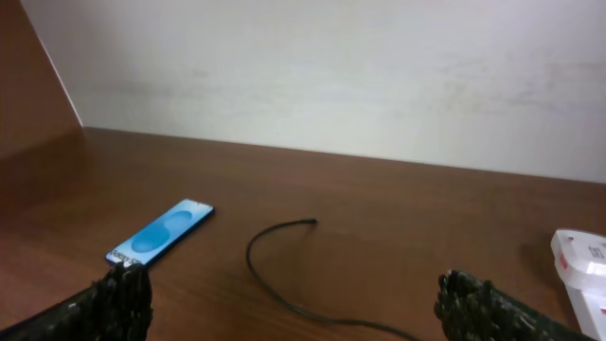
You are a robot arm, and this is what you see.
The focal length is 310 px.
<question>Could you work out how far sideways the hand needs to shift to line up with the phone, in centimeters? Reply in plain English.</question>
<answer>Compared with the fingertips, the phone sits off to the side by 22.8 cm left.</answer>
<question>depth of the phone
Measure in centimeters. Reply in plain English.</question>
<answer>As far as I can tell, the phone is 43.8 cm from the camera.</answer>
